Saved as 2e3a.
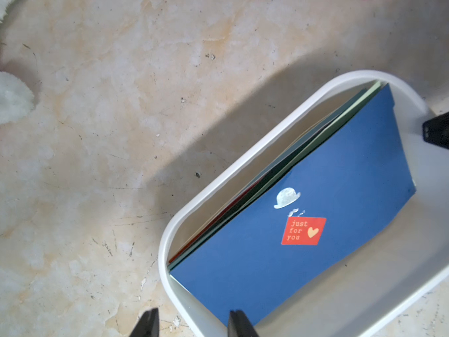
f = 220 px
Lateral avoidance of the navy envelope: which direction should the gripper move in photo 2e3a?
Left
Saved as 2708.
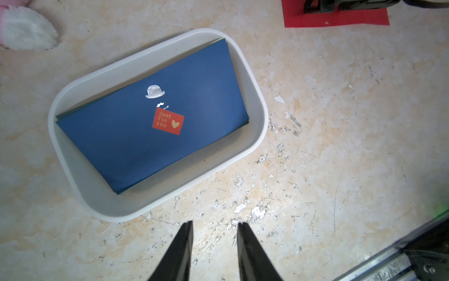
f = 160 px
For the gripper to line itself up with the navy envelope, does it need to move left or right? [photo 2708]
Left
